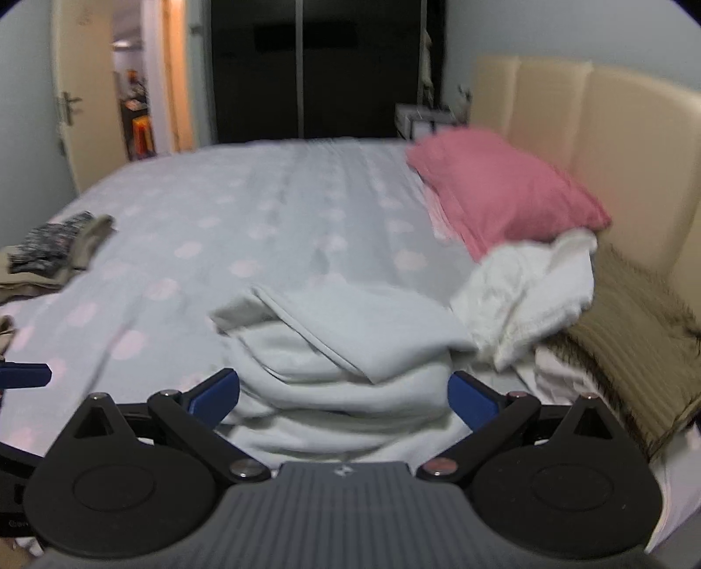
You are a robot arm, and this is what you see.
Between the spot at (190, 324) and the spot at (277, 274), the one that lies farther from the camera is the spot at (277, 274).
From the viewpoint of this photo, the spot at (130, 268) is 63.0 centimeters away.
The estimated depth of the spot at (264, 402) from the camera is 32.4 centimeters.
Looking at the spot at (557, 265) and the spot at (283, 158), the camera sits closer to the spot at (557, 265).
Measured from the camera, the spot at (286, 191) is 96.3 centimeters away.
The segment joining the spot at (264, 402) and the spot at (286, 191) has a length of 77.5 centimeters.
